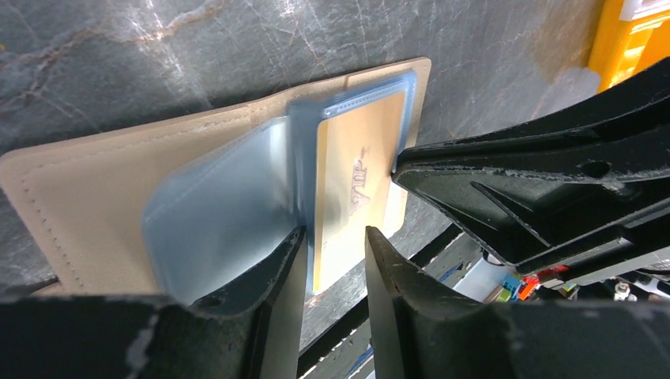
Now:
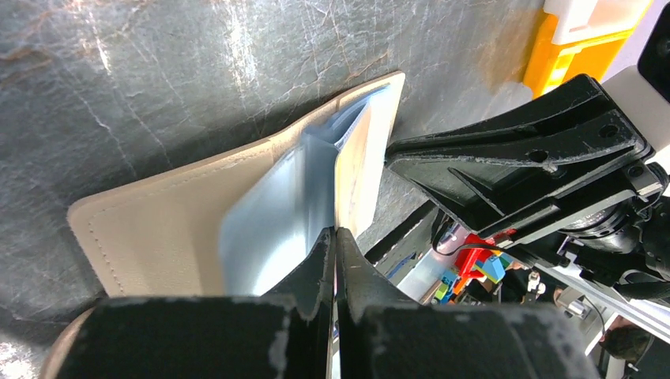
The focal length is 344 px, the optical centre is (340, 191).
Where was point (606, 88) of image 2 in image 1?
out of view
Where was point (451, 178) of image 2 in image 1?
[476, 194]
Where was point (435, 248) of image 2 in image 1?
[486, 259]
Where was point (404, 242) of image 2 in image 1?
[447, 254]
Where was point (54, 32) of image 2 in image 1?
out of view
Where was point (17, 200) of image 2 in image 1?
out of view
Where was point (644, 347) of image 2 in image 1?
out of view
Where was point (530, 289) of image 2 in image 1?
[615, 295]
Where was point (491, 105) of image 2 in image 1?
[544, 98]
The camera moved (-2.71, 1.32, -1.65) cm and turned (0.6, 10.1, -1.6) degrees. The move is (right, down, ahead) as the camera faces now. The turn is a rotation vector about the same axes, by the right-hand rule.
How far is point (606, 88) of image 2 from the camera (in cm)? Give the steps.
Match in image 1: out of view, so can't triangulate
Estimated depth ≈ 20.0 cm
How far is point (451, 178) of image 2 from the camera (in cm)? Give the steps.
Match in image 1: (476, 194)
Lens distortion: small
Without the rotation = (476, 194) rotated by (-0.6, -10.1, 1.6) degrees = (410, 200)
Parallax in x = 410 - 451 = -41 px
Pixels from centre = 410 - 340 = 70 px
Depth = (focal length * move right - pixels from centre * move ahead) / parallax = (344 * (-2.71) - 70 * (-1.65)) / (-41) = (-932.24 - (-115.5)) / (-41) = -816.74 / (-41) = 19.9 cm
